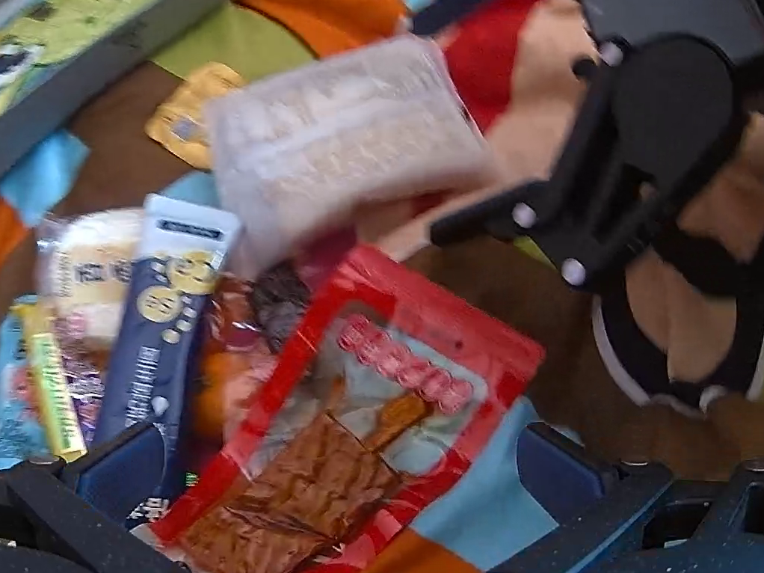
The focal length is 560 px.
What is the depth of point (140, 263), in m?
0.224
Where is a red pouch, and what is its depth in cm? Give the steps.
Location: (394, 381)
Edge pixels: (265, 384), (425, 506)
Apparent size = √((425 - 265)² + (506 - 384)²) = 201 px
True size ≈ 6.8 cm
Distance = focal length · true size / apparent size = 560 · 6.8 / 201 = 18.9 cm
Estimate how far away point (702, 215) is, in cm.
18.5
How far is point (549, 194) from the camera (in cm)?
16.8
